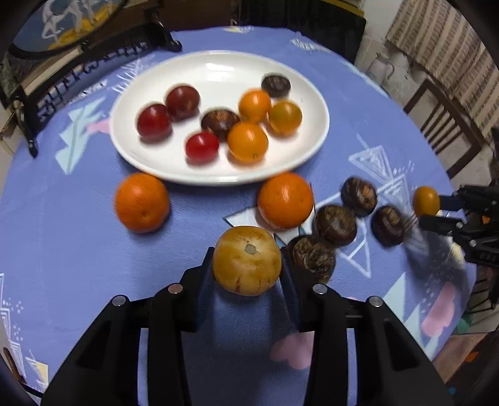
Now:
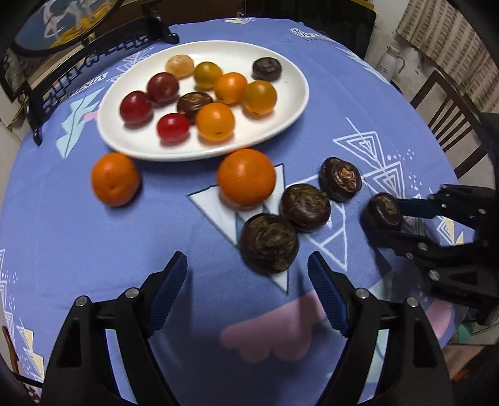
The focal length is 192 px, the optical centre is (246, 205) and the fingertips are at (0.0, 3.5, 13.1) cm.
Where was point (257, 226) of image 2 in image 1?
[302, 247]
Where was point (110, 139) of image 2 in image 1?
[130, 156]
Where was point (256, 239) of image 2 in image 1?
[304, 260]
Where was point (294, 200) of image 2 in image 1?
[329, 220]
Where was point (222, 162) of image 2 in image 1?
[265, 187]
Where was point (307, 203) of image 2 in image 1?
[341, 222]
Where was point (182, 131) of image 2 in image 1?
[212, 151]
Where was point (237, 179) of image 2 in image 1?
[284, 204]
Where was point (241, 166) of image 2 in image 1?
[286, 191]
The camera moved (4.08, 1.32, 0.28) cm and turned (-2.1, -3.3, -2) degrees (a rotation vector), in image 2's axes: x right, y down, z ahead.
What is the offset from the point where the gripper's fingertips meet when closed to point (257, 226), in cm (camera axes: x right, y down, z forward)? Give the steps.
In image 1: (302, 247)
Lens distortion: small
Corrected for the turn = (302, 247) rotated by (2.1, 3.3, 2) degrees = (312, 243)
Parallax in x = 312 - 257 = 55 px
Pixels from centre = 312 - 246 = 66 px
Depth = (focal length · move right - pixels from centre · move ahead) / parallax = (192 · 4.08 - 66 · 0.28) / 55 = (783.36 - 18.48) / 55 = 764.88 / 55 = 13.9 cm
Right of the camera = (x - centre x) · depth / focal length = (257 - 246) · 13.9 / 192 = 0.8 cm
Down from the camera = (y - centre y) · depth / focal length = (226 - 205) · 13.9 / 192 = 1.5 cm
From the fingertips = (right, down, depth) - fingertips = (0.8, 1.5, 13.9) - (0.0, 3.5, 13.1) = (0.8, -2.0, 0.8) cm
Is that point where the fingertips would close? maybe
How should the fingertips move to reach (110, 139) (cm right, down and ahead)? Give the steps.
In image 1: (130, 156)
Lens distortion: too large to triangulate
Depth ≈ 13.8 cm
Right of the camera ≈ -12.7 cm
Down from the camera ≈ -6.1 cm
From the fingertips = (right, down, depth) - fingertips = (-12.7, -6.1, 13.8) - (0.0, 3.5, 13.1) = (-12.7, -9.6, 0.7) cm
Is that point where the fingertips would close? no
